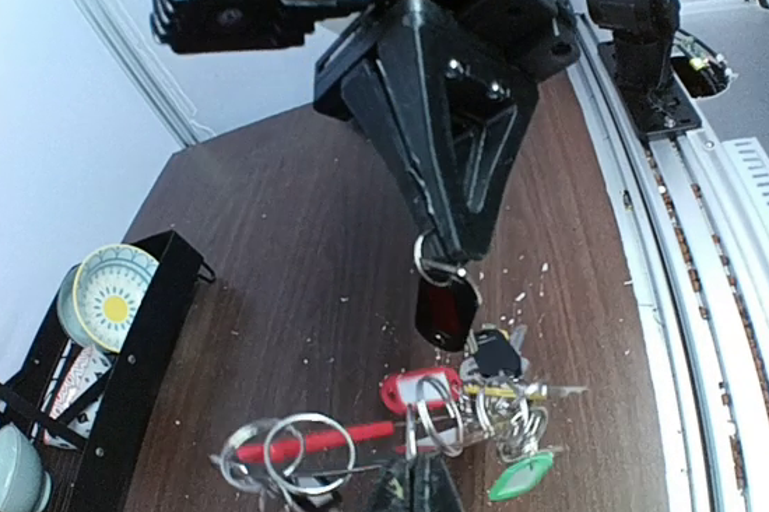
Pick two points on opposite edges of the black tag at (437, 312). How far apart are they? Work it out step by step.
True size: about 2.0 cm
Endpoints: (417, 310), (474, 316)
Size in pixels = sqrt((474 - 417)^2 + (316 - 310)^2) = 57 px
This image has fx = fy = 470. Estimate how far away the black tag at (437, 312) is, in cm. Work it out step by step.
Depth = focal length * true size / size in pixels = 470 * 2.0 / 57 = 16.5 cm
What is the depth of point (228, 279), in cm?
50.2
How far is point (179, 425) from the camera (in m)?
0.387
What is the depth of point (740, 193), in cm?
33.3
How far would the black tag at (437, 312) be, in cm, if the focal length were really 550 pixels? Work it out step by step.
Depth = focal length * true size / size in pixels = 550 * 2.0 / 57 = 19.3 cm
